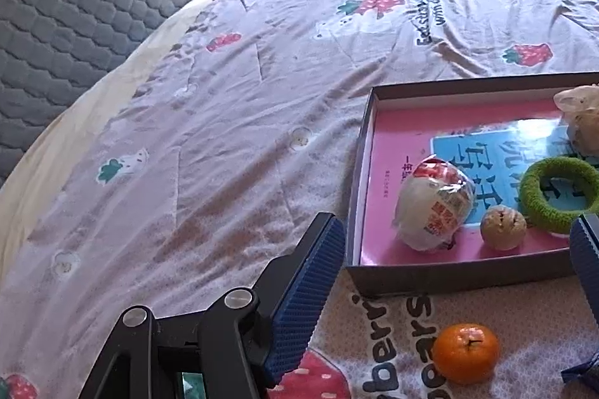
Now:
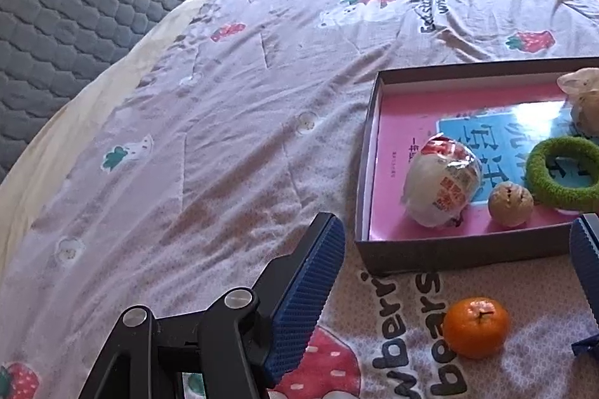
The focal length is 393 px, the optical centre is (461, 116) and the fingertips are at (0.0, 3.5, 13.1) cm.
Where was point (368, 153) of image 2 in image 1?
[361, 172]
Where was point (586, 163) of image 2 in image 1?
[581, 184]
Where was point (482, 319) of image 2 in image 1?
[471, 347]
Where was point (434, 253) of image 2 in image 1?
[425, 277]
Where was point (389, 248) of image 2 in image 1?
[380, 272]
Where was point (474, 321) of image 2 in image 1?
[464, 349]
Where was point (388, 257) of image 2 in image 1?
[380, 280]
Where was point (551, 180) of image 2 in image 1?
[545, 203]
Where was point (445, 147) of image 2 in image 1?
[437, 170]
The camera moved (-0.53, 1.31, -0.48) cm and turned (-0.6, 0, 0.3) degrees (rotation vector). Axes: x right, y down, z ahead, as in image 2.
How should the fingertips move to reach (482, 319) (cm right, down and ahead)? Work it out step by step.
Match in image 1: (471, 347)
Lens distortion: too large to triangulate
Depth by eye ≈ 19.8 cm
Right of the camera ≈ 1.2 cm
Down from the camera ≈ 11.4 cm
From the fingertips = (right, down, depth) − fingertips = (1.2, 11.4, 19.8) − (0.0, 3.5, 13.1) = (1.2, 7.9, 6.7) cm
Is that point where the fingertips would close? no
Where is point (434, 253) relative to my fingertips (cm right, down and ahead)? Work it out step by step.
Match in image 1: (425, 277)
Lens distortion: too large to triangulate
Depth by eye ≈ 24.3 cm
Right of the camera ≈ -1.8 cm
Down from the camera ≈ 8.9 cm
From the fingertips = (right, down, depth) − fingertips = (-1.8, 8.9, 24.3) − (0.0, 3.5, 13.1) = (-1.8, 5.4, 11.2) cm
Is that point where the fingertips would close? no
